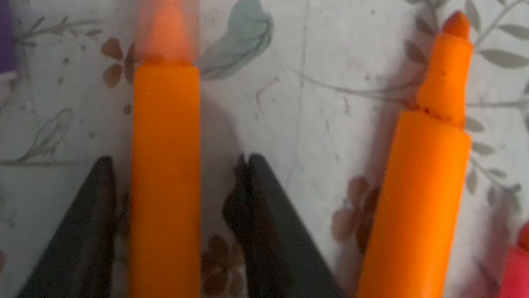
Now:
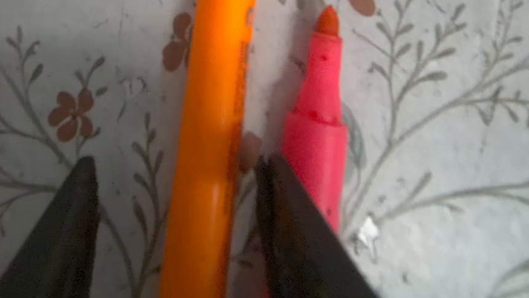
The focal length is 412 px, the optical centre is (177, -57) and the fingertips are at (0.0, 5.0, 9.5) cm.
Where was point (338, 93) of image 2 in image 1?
out of view
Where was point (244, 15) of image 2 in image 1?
[451, 215]
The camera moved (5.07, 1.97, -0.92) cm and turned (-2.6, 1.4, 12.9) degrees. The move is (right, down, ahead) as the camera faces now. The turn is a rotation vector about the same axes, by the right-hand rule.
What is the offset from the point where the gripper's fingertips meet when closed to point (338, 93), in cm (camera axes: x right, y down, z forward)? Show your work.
In image 1: out of view, so can't triangulate
Estimated depth ~ 10.2 cm
Right of the camera ~ 4.0 cm
Down from the camera ~ 3.5 cm
Offset = (right, down, depth) - fingertips = (4.0, 3.5, 10.2) - (0.0, 5.0, 9.5) = (4.0, -1.5, 0.7) cm
Between the fingers? maybe
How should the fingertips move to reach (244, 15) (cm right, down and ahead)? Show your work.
In image 1: (451, 215)
Lens distortion: small
Without the rotation = (451, 215) rotated by (2.6, -1.4, -12.9) degrees = (480, 122)
Shift in x = 480 - 244 = 236 px
Pixels from centre = 480 - 177 = 303 px
Depth = (focal length * move right - pixels from centre * move ahead) / shift = (412 * 5.07 - 303 * (-0.92)) / 236 = (2088.84 - (-278.76)) / 236 = 2367.6 / 236 = 10.0 cm
Right of the camera = (x - centre x) * depth / focal length = (244 - 177) * 10.0 / 412 = 1.6 cm
Down from the camera = (y - centre y) * depth / focal length = (15 - (-57)) * 10.0 / 412 = 1.7 cm
Offset = (right, down, depth) - fingertips = (1.6, 1.7, 10.0) - (0.0, 5.0, 9.5) = (1.6, -3.3, 0.5) cm
Between the fingers? no
